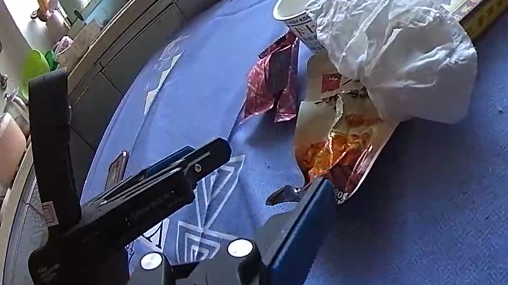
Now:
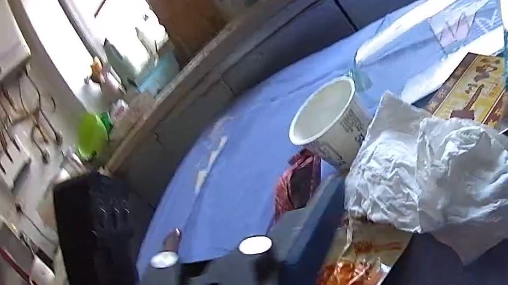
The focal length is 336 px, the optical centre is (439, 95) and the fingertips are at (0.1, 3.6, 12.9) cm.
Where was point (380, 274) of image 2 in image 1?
[378, 142]
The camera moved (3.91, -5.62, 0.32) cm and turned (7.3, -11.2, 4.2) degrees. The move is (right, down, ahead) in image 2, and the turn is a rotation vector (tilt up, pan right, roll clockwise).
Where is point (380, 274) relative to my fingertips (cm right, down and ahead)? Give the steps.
Same point in image 1: (378, 142)
Lens distortion: too large to triangulate
Depth ~ 17.1 cm
Right of the camera ~ -3.4 cm
Down from the camera ~ 10.3 cm
Offset = (right, down, depth) - fingertips = (-3.4, 10.3, 17.1) - (0.1, 3.6, 12.9) = (-3.5, 6.7, 4.2) cm
Between the fingers? no
